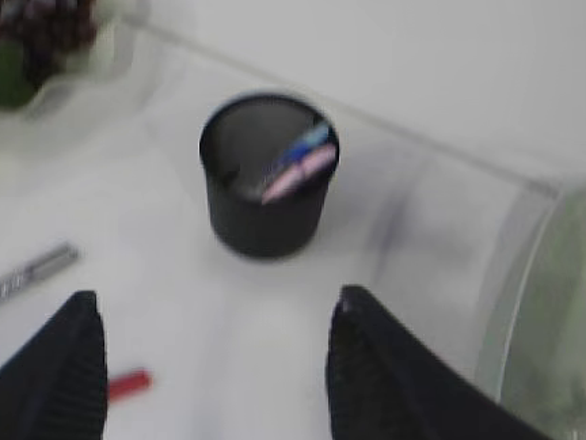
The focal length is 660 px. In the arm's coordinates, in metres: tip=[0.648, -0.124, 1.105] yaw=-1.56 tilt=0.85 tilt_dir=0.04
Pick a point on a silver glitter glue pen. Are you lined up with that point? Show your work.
Silver glitter glue pen: pixel (53, 261)
Spot straight below the gripper: (222, 419)
Error right in the image ≈ -0.114 m
Error up in the image ≈ 0.102 m
Image right, in the arm's axes = (cos(yaw), sin(yaw)) = (cos(-1.56), sin(-1.56)) = (0.011, -1.000)
Image up, in the arm's axes = (-sin(yaw), cos(yaw)) = (1.000, 0.011)
Move = error right × image right + error up × image up = -0.114 × (0.011, -1.000) + 0.102 × (1.000, 0.011) = (0.101, 0.115) m
Target = tip + move = (0.648, -0.124) + (0.101, 0.115) = (0.749, -0.009) m
Distance to move = √(0.101² + 0.115²) = 0.153 m
Lined up (within 0.02 m)? 0.153 ≥ 0.02, so no
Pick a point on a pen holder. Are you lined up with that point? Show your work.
Pen holder: pixel (243, 137)
Spot straight below the gripper: (222, 419)
Error right in the image ≈ 0.017 m
Error up in the image ≈ 0.172 m
Image right, in the arm's axes = (cos(yaw), sin(yaw)) = (cos(-1.56), sin(-1.56)) = (0.011, -1.000)
Image up, in the arm's axes = (-sin(yaw), cos(yaw)) = (1.000, 0.011)
Move = error right × image right + error up × image up = 0.017 × (0.011, -1.000) + 0.172 × (1.000, 0.011) = (0.172, -0.015) m
Target = tip + move = (0.648, -0.124) + (0.172, -0.015) = (0.820, -0.139) m
Distance to move = √(0.172² + (-0.015)²) = 0.173 m
Lined up (within 0.02 m)? 0.173 ≥ 0.02, so no
